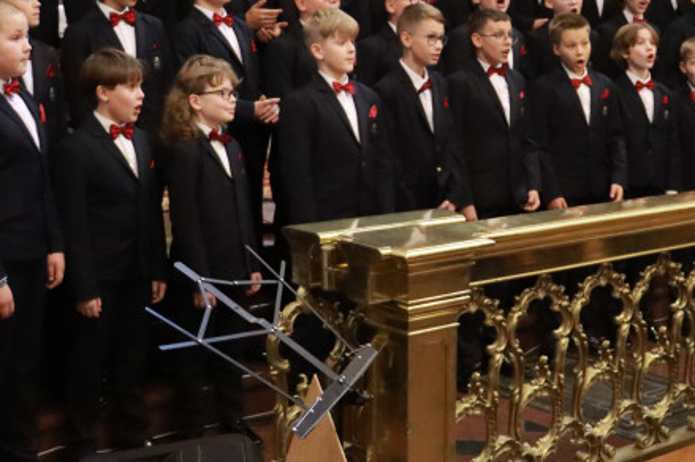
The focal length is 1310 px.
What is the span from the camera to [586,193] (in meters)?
5.70

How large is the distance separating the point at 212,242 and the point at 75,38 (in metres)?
0.99

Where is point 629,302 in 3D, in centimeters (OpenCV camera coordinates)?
(92, 24, 424)

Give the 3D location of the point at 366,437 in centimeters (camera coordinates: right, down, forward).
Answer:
(6, 59, 380)

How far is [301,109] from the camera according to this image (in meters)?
4.73

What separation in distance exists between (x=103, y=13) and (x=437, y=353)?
1.98 meters

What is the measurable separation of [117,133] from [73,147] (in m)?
0.15

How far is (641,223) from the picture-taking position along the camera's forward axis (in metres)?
4.15

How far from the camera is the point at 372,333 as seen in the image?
3.75 meters

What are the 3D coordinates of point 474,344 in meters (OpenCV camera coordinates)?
(0.51, 0.45, 5.26)

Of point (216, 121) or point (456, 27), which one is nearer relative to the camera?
point (216, 121)

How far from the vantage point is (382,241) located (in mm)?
3613

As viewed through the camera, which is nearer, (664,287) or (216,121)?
(216,121)

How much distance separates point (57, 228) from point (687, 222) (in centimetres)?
206

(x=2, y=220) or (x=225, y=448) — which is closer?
(x=225, y=448)

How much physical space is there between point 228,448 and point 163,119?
215 centimetres

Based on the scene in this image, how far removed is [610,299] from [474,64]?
1222 mm

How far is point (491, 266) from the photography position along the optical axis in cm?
380

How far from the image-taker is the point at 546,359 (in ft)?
13.6

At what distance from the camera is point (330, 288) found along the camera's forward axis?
372 cm

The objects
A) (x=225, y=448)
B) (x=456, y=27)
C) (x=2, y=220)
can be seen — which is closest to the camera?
(x=225, y=448)

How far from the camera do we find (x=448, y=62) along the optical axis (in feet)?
19.2

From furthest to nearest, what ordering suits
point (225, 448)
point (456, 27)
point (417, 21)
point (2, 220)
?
point (456, 27) → point (417, 21) → point (2, 220) → point (225, 448)
